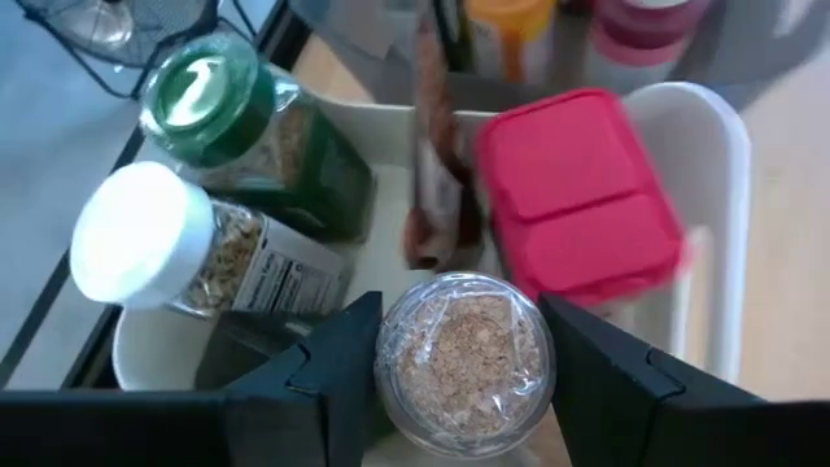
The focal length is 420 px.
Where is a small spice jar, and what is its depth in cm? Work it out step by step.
Pixel: (464, 361)
Edges: (375, 365), (553, 365)
Apparent span = 553 - 375 = 178 px
Actual span ≈ 3.7 cm
Distance from the camera = focal length · actual span / apparent span = 420 · 3.7 / 178 = 8.7 cm
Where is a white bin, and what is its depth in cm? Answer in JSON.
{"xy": [687, 122], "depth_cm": 13.3}
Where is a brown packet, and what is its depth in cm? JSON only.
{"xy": [442, 227], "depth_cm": 15.8}
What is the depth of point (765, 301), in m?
0.178
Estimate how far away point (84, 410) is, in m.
0.035
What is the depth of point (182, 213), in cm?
12.3
